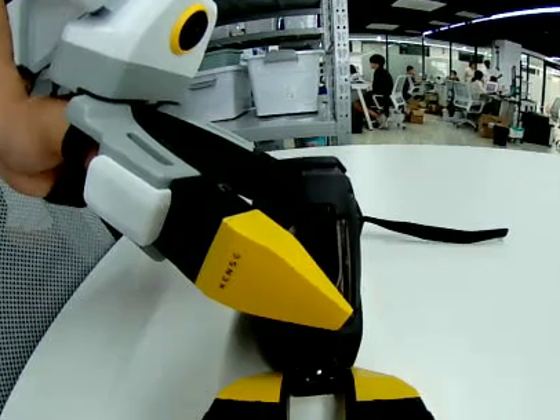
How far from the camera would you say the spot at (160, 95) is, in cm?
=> The camera is 12.3 centimeters from the spot at (160, 95).
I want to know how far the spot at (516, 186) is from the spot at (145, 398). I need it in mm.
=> Somewhere around 426 millimeters.
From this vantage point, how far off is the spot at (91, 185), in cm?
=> The depth is 7.4 centimeters.
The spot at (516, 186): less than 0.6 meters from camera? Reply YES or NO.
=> YES
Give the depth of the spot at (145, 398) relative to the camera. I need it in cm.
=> About 11.3 centimeters.
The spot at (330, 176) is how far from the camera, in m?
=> Depth: 0.116 meters.
